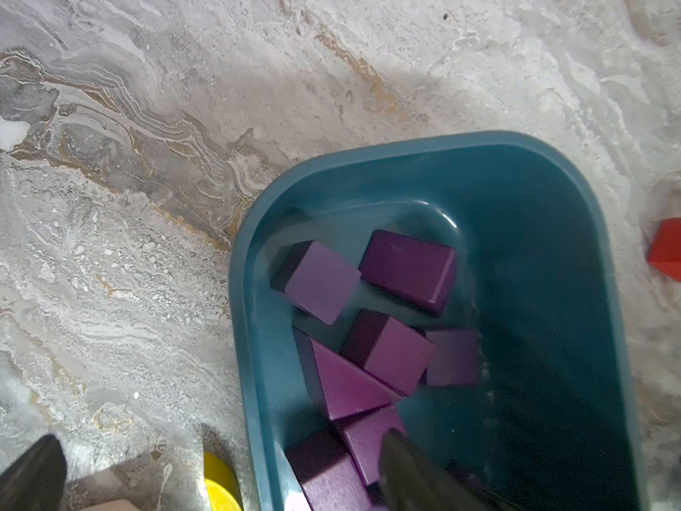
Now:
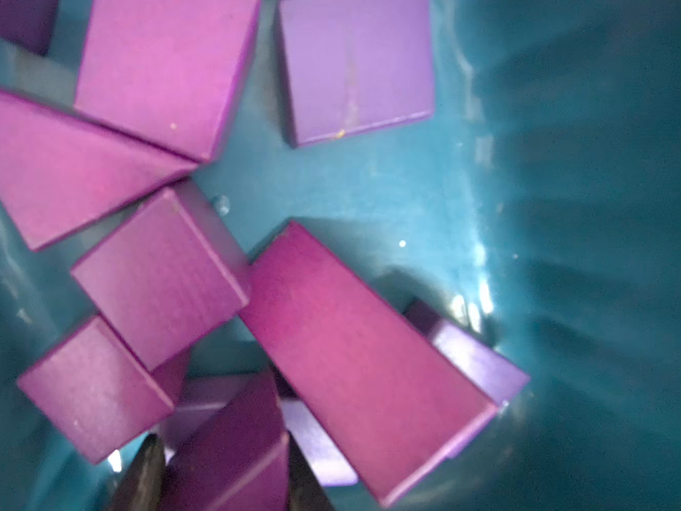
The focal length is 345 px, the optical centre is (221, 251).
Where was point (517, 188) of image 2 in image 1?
[502, 417]
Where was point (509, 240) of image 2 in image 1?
[498, 439]
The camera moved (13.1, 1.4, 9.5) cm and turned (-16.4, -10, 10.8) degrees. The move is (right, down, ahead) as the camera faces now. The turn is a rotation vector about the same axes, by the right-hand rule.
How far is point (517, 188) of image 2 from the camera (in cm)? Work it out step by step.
Same point in image 1: (502, 417)
Lens distortion: small, but non-square pixels can throw off triangulation
Depth ~ 8.3 cm
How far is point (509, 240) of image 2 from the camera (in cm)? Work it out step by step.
Same point in image 1: (498, 439)
Lens distortion: small, but non-square pixels can throw off triangulation
Depth ~ 8.8 cm
